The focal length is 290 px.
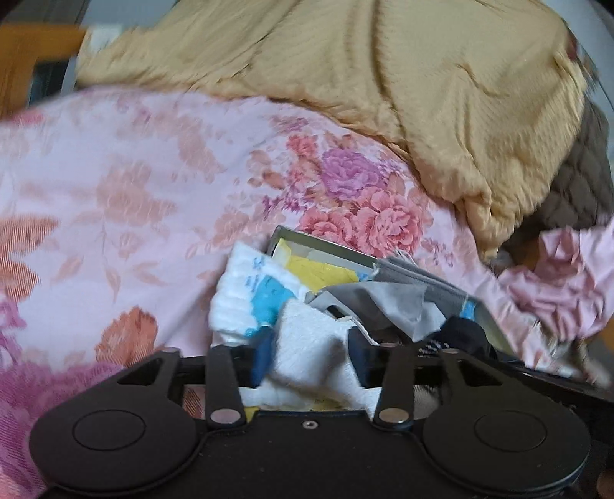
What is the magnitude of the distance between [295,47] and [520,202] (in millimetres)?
611

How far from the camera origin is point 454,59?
0.626 metres

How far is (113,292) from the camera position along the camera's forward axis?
0.471ft

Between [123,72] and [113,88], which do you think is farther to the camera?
[123,72]

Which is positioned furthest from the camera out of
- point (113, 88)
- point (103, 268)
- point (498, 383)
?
point (113, 88)

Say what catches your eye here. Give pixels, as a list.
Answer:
- crumpled white cloth (313, 346)
- brown quilted blanket (575, 188)
- bunched pink garment (560, 284)

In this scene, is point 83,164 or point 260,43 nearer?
point 83,164

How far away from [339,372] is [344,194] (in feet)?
1.165

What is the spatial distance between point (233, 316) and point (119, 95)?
1.017 feet

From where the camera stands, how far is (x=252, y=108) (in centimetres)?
43.2

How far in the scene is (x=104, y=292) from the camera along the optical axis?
0.454 ft

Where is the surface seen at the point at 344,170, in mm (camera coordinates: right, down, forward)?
(56, -160, 467)

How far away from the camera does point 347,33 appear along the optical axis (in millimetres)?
538

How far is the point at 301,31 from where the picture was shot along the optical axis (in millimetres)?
484

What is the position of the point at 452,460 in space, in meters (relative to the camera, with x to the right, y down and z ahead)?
(0.028, 0.039, 0.042)

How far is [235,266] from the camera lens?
7.50 inches

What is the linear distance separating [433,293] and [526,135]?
64.3cm

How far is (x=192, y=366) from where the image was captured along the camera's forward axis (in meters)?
0.087
